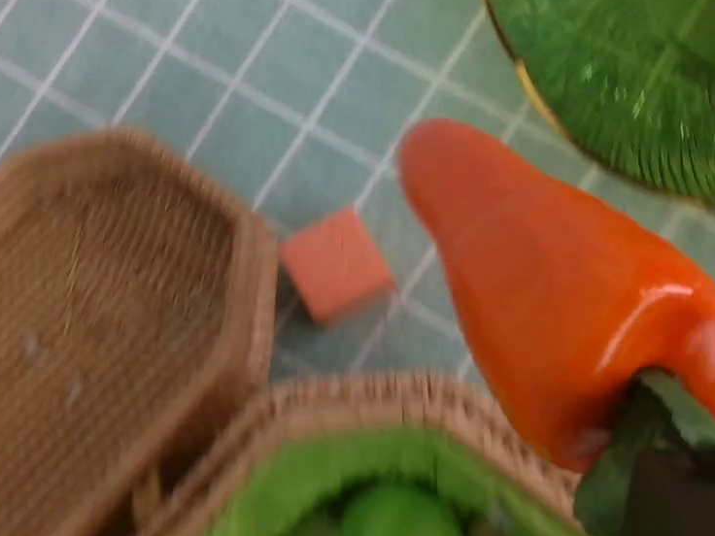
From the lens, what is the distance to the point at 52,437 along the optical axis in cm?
34.5

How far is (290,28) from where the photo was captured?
0.406 m

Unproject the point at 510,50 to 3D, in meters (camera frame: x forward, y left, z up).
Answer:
(0.350, -0.060, 0.086)

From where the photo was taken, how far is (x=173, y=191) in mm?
354

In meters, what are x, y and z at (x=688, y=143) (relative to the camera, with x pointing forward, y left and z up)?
(0.346, -0.129, 0.049)

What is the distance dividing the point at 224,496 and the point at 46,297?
161 mm

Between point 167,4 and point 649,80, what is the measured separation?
22.4cm

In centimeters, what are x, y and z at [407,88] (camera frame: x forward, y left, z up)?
(38.5, -2.2, 7.8)

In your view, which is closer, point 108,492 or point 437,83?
point 108,492

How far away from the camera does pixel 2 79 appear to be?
42.8cm

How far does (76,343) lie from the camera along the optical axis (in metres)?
0.356

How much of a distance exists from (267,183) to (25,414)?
142 mm

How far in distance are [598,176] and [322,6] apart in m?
0.146

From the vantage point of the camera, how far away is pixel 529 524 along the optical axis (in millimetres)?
231

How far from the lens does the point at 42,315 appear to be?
36.2 centimetres

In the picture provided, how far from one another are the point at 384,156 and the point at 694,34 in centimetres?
13.6

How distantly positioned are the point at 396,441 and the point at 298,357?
141mm

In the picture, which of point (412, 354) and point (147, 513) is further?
point (412, 354)

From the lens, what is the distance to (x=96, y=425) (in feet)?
1.125

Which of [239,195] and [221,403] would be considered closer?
[221,403]

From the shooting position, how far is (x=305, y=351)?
37.8cm
